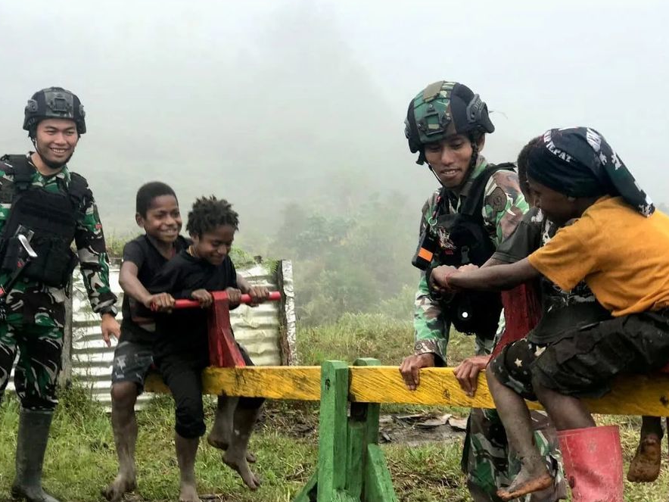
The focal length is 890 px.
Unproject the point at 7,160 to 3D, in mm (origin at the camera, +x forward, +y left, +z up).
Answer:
(5284, 1928, 536)

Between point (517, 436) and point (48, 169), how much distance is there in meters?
3.58

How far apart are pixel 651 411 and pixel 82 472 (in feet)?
15.1

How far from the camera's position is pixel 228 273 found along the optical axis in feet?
16.1

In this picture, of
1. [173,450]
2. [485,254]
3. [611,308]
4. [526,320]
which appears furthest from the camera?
[173,450]

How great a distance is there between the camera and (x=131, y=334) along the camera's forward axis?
4.82m

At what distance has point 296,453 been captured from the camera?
6.88m

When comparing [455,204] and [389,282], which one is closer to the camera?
[455,204]

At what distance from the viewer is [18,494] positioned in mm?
5388

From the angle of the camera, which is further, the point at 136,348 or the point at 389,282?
the point at 389,282

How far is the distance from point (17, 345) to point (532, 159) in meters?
3.68

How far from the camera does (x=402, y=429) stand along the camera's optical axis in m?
8.00

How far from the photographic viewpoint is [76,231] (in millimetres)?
5554

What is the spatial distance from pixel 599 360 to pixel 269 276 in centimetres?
671

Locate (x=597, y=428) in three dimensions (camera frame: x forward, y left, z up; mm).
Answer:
(2624, -773, -523)

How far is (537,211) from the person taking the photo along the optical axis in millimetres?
3145

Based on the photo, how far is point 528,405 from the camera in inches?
122

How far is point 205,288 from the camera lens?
4.75 m

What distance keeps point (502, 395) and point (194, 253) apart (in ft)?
7.63

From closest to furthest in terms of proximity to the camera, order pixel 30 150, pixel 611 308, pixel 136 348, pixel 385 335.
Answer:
pixel 611 308 < pixel 136 348 < pixel 30 150 < pixel 385 335

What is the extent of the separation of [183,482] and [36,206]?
1.85 metres

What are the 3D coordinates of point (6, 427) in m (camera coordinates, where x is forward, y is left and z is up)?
(7.22, 2.67, -1.43)

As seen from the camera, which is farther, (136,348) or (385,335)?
(385,335)
